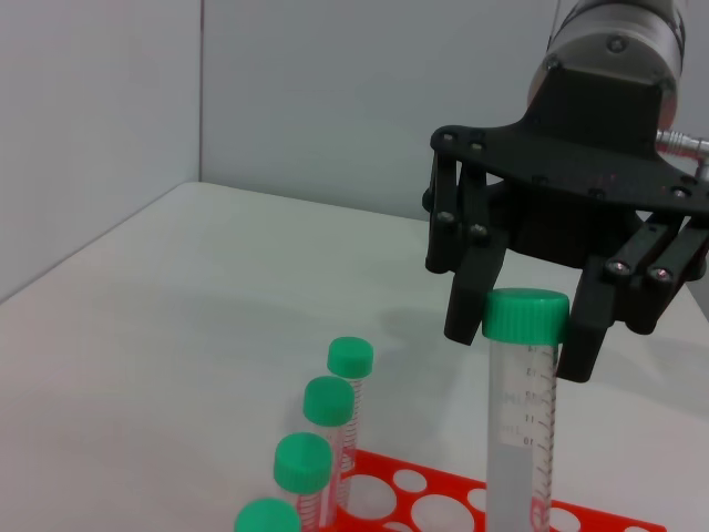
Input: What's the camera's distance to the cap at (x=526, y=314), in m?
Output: 0.201 metres.
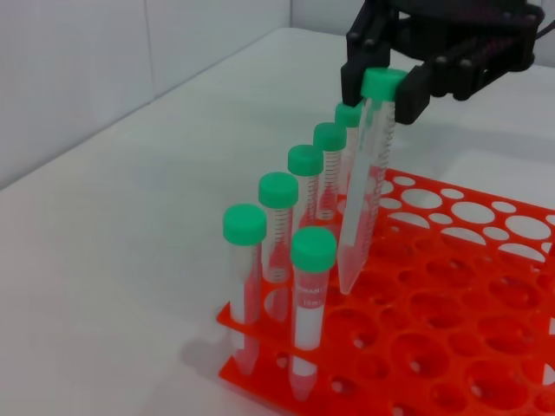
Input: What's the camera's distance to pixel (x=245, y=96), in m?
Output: 0.652 metres.
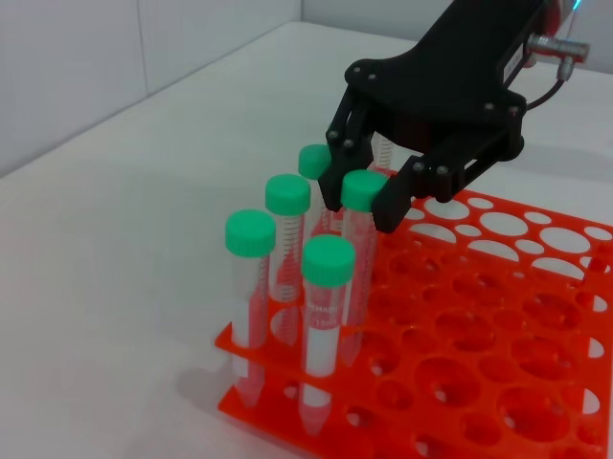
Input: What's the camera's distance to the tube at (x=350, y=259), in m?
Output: 0.222 metres.
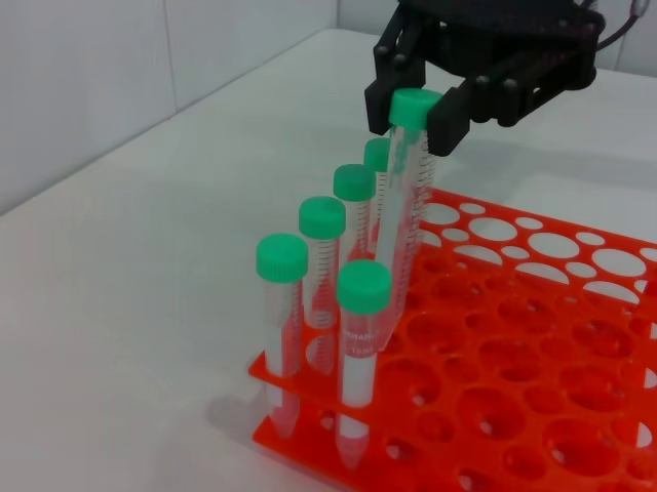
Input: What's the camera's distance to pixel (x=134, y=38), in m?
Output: 0.550 metres.
